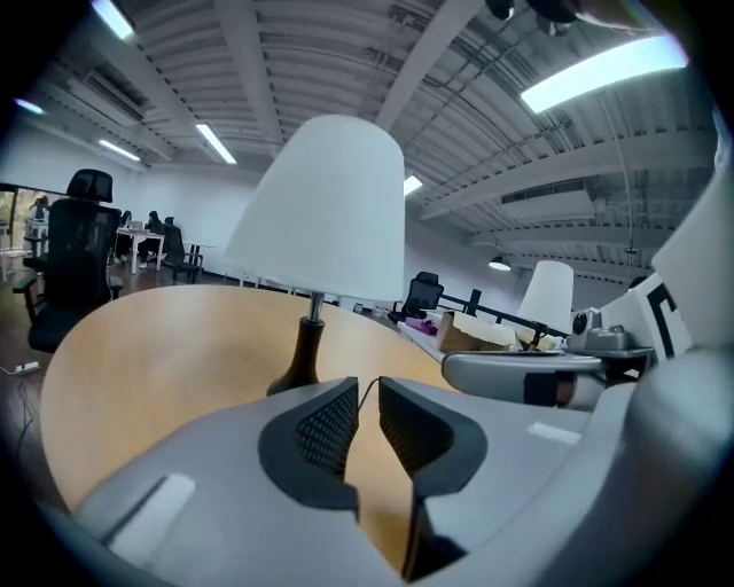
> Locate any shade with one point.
<328, 213>
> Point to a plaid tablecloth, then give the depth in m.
not found
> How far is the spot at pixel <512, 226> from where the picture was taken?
3.15m
